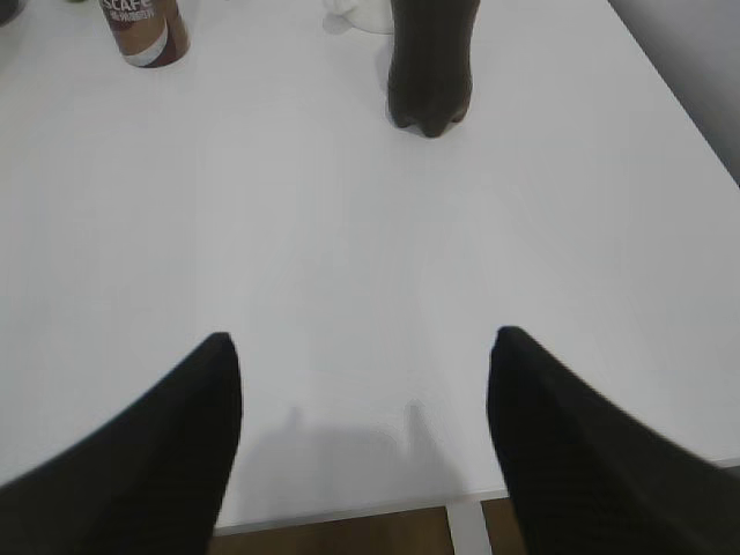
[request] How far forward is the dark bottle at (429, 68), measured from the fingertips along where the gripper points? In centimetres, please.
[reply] 27.6 centimetres
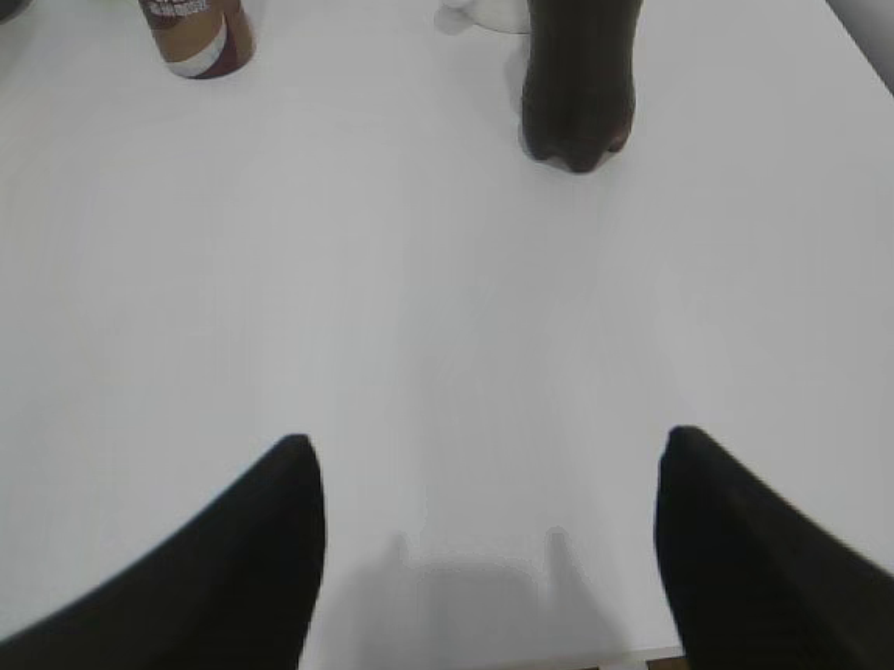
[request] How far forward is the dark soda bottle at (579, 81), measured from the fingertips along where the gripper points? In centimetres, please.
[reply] 27.6 centimetres
